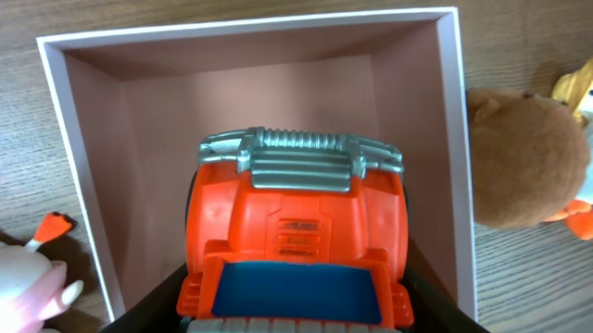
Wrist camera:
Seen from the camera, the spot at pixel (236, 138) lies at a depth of 7.9 cm.
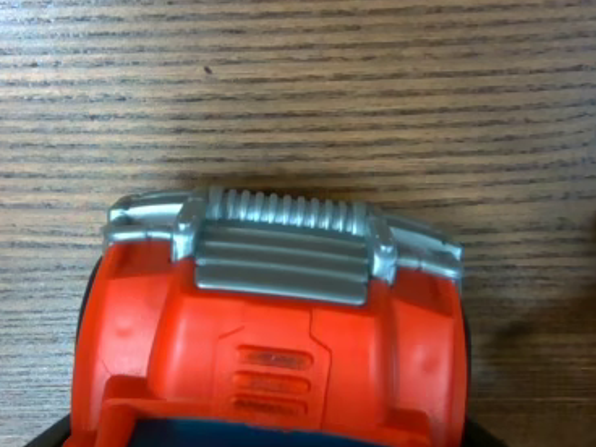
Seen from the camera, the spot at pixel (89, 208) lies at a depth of 10.5 cm.
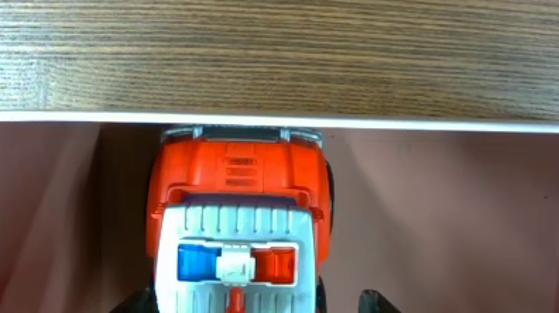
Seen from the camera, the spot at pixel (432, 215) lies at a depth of 18.7 cm.
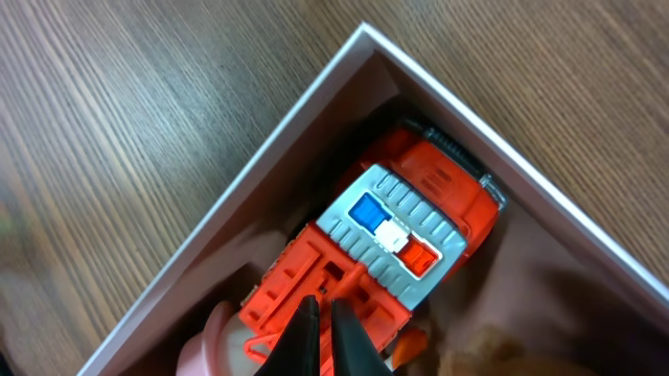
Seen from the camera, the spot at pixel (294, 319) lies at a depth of 7.8 cm.
